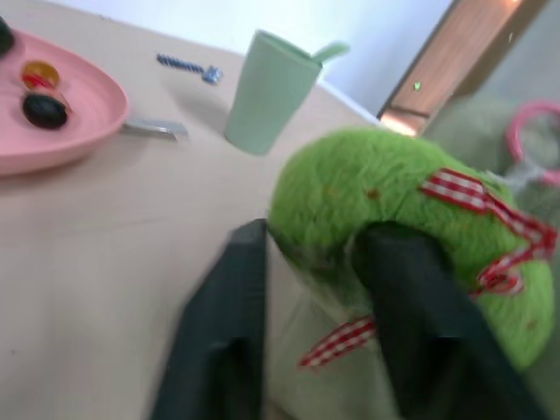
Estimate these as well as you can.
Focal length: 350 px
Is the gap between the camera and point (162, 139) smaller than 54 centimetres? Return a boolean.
True
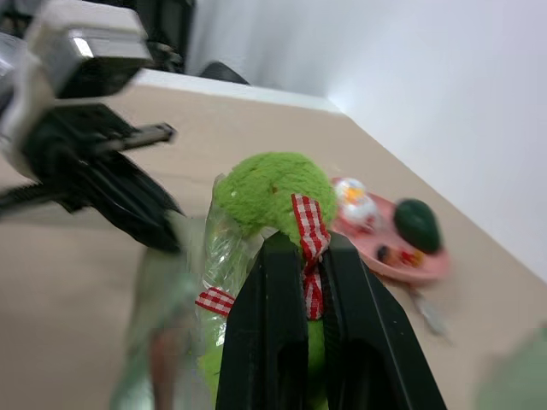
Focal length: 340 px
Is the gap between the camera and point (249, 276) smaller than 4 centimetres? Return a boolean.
False
